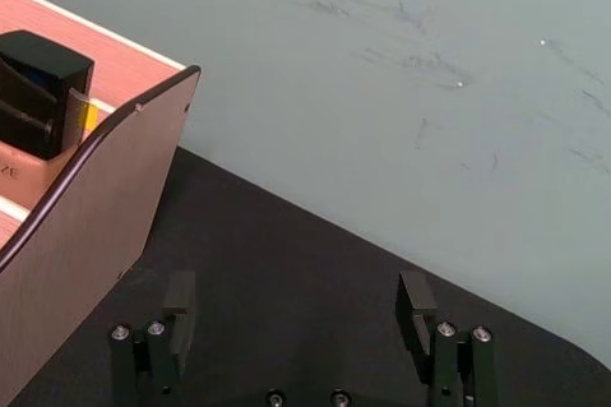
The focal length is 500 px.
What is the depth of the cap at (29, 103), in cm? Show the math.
True size ≈ 4.8 cm
Endpoints: (22, 150), (40, 36)
Size in the image = √((40 - 22)² + (150 - 36)²) = 115 px
Depth = focal length × true size / size in the image = 500 × 4.8 / 115 = 20.9 cm
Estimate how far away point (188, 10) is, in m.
0.428
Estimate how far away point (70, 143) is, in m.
0.223
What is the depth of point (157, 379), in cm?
12.3
